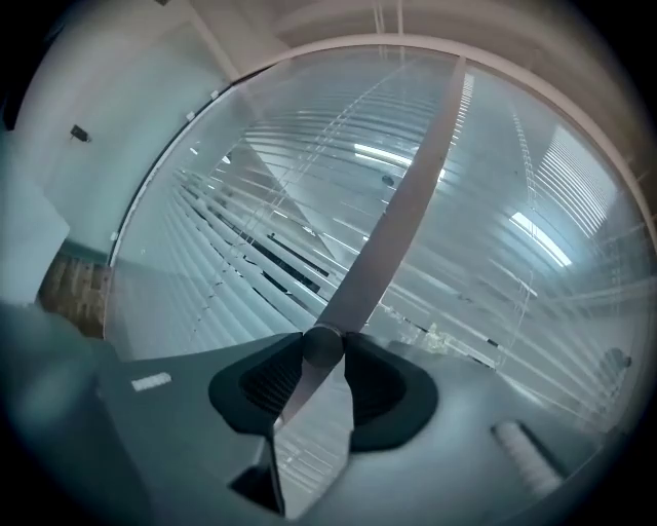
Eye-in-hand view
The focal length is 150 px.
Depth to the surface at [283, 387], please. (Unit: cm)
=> 7.6 cm.
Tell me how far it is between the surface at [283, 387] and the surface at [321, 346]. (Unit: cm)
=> 3.6 cm.
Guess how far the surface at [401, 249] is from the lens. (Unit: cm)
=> 11.6 cm.
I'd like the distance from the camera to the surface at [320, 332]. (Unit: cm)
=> 10.0 cm.
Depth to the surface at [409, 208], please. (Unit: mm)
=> 122 mm.
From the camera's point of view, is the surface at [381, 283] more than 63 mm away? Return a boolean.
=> True
